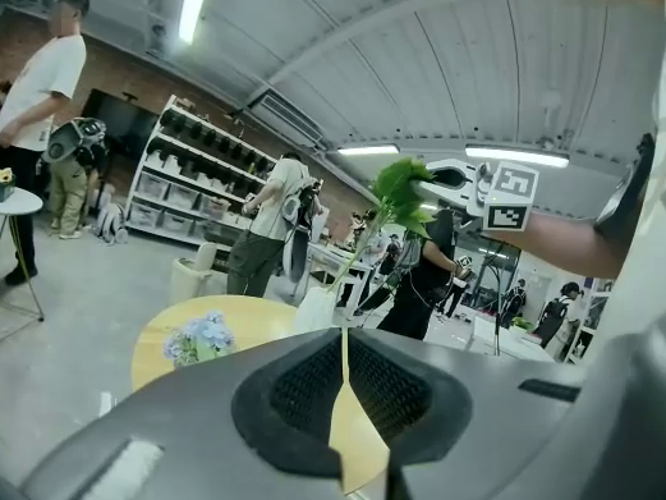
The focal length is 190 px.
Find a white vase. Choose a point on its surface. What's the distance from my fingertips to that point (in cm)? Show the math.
Where the fingertips would meet: pixel (354, 323), depth: about 11.0 cm
White vase: pixel (313, 317), depth: about 30.4 cm
Forward = object depth - fingertip depth = 30.4 - 11.0 = 19.4 cm
Right of the fingertips: about -5.3 cm
Down from the fingertips: about 8.5 cm
Total distance = sqrt(forward^2 + right^2 + down^2) = sqrt(19.4^2 + (-5.3)^2 + 8.5^2) = 21.8 cm
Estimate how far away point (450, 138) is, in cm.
238.8
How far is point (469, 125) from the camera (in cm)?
199.1
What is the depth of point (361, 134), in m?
3.328
